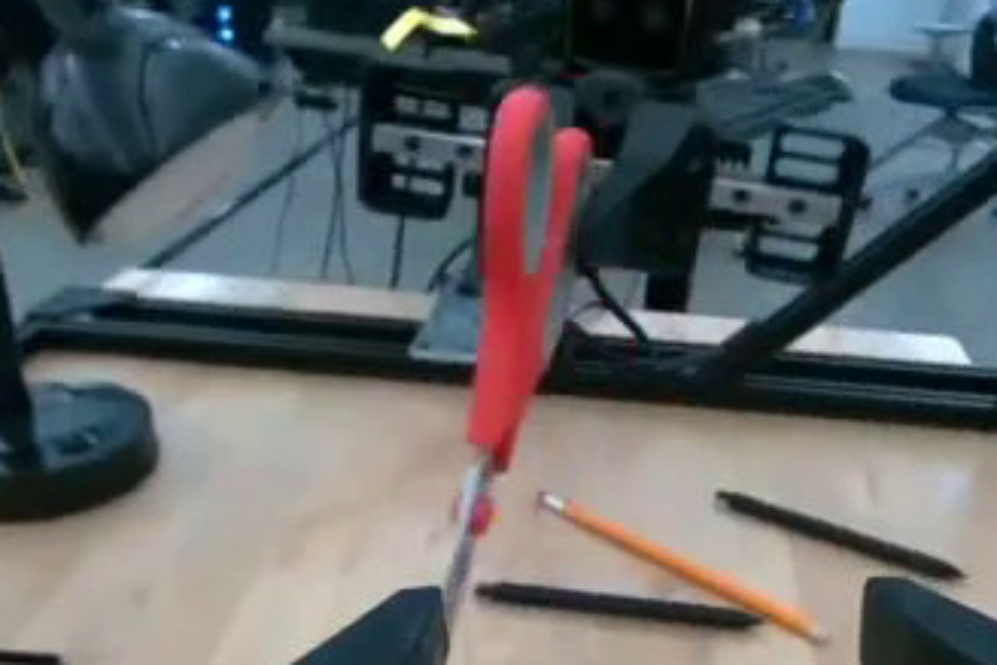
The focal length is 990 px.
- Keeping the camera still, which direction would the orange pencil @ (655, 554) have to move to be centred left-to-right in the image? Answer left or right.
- Left.
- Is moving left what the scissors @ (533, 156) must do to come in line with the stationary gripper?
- No.
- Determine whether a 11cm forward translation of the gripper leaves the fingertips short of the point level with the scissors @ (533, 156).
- Yes.
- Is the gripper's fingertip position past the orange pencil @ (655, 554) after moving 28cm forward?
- No.
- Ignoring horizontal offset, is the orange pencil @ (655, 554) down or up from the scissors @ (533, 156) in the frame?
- Down.
